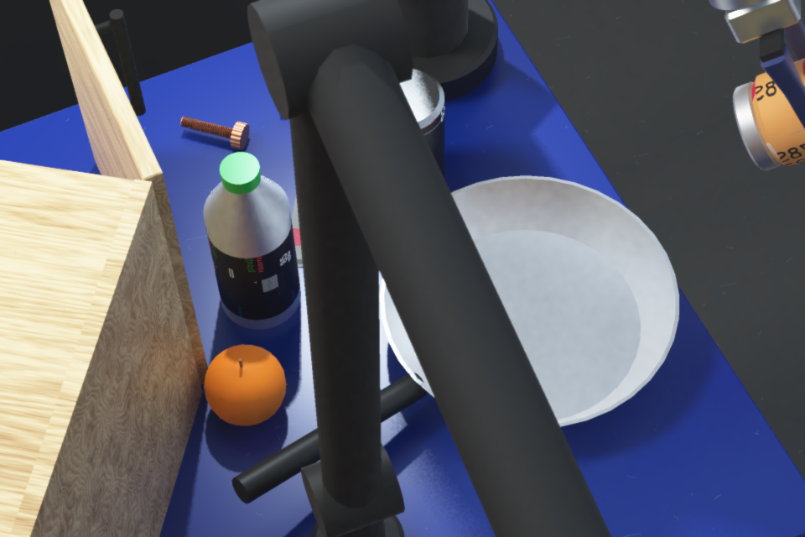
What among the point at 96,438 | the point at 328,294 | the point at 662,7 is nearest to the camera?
the point at 328,294

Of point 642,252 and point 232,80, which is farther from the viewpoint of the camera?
point 232,80

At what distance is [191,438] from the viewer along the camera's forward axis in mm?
1374

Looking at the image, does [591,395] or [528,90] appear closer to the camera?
[591,395]

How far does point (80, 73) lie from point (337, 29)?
63.5 cm

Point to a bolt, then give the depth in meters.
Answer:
(233,133), 1.513 meters

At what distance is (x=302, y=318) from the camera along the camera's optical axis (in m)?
1.433

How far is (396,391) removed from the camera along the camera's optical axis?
1.338m

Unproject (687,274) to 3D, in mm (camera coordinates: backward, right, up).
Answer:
(-2527, 417, -9)

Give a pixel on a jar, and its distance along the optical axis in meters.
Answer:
(769,122), 1.277 meters

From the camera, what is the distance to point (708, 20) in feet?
9.170

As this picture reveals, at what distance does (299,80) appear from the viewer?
73.5 cm

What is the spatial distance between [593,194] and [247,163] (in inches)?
12.24

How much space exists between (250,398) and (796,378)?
4.211 feet

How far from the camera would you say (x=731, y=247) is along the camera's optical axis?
100.45 inches

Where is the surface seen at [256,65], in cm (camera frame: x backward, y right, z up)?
(-158.4, -13.4, 18.6)

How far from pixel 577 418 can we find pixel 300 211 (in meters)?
0.521

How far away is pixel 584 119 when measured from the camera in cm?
268.9

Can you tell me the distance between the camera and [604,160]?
8.677 feet
